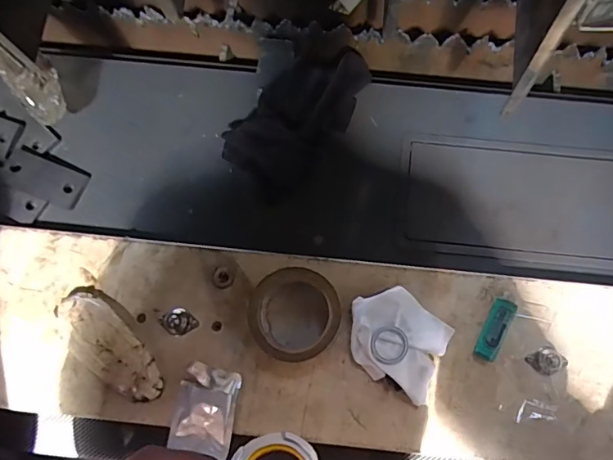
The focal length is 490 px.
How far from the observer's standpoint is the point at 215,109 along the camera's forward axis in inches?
26.40

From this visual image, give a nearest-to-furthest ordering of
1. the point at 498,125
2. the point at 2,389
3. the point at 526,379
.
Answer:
the point at 526,379 → the point at 2,389 → the point at 498,125

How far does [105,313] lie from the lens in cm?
58.4

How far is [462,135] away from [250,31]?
343 mm

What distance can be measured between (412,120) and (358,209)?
0.499 ft

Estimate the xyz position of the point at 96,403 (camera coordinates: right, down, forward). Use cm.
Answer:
(-23.6, 19.6, 57.0)

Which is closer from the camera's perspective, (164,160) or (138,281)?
(138,281)

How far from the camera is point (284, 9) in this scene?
776mm

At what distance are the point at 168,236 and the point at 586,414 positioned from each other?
542 millimetres

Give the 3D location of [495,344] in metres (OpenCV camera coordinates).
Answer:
(0.212, 0.128, 0.530)

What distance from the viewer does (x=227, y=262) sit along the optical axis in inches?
23.24

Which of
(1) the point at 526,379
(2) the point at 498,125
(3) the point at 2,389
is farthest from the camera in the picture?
(2) the point at 498,125

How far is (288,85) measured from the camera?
2.053 feet

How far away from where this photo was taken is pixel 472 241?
61.4 centimetres

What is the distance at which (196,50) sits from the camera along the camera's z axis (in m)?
0.78

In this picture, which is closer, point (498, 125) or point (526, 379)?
point (526, 379)

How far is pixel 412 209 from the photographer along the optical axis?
0.63 meters

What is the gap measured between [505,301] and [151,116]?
516mm

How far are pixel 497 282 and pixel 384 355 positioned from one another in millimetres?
165

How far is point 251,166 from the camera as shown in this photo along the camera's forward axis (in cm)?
61.7

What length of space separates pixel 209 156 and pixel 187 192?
56mm

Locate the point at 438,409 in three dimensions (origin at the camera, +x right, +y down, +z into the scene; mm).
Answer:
(149, 203, 538)

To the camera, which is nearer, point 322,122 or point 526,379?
point 526,379
